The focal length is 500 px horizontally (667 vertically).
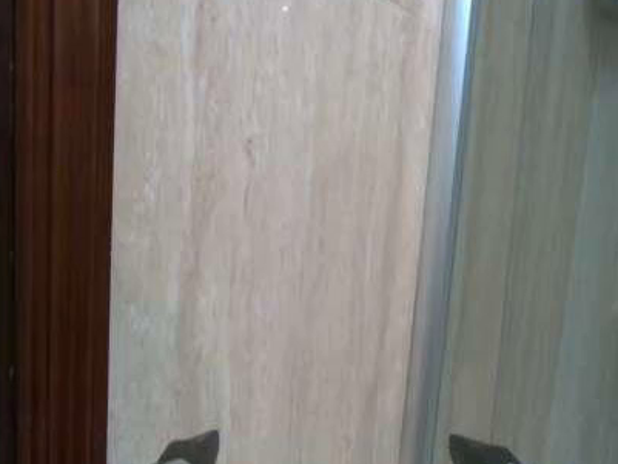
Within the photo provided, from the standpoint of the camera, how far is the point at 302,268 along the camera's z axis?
0.56 m

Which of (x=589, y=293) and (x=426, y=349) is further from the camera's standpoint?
(x=426, y=349)

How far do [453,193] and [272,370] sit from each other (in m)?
0.34

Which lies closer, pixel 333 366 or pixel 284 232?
pixel 284 232

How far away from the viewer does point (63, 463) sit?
0.37 m

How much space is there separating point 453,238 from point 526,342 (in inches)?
5.79

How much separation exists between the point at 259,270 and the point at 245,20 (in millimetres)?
180

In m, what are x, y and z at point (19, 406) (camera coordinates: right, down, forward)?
(-0.206, 0.093, 0.351)

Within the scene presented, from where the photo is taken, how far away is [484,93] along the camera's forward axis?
71.4 cm

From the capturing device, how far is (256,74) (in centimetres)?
49.1

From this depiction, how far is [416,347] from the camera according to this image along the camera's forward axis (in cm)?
73.8

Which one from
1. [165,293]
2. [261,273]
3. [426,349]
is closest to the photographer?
[165,293]

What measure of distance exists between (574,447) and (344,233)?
0.36 meters

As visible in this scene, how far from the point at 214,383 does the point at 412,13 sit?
43.8 cm

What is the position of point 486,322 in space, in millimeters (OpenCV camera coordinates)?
(248, 96, 696)

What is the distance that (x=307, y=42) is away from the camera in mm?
539

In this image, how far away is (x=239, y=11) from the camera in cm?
47.2

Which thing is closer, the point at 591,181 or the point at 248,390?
the point at 248,390

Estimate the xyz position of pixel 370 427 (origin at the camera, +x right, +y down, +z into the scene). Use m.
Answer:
(0.087, 0.205, 0.690)

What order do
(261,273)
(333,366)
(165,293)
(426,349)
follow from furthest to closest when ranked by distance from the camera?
(426,349)
(333,366)
(261,273)
(165,293)

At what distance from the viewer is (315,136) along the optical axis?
55.8 cm

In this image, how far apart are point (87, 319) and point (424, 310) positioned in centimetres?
49.5

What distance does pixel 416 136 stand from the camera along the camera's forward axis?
70.9 centimetres
